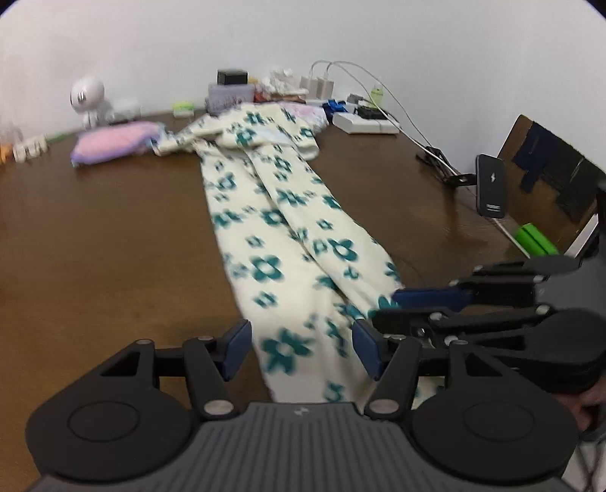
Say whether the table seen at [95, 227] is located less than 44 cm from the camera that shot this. yes
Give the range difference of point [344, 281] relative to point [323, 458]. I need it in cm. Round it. ~17 cm
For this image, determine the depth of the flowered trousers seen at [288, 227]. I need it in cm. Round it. ~27 cm
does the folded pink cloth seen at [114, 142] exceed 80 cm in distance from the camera no
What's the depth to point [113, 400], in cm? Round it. ~5 cm
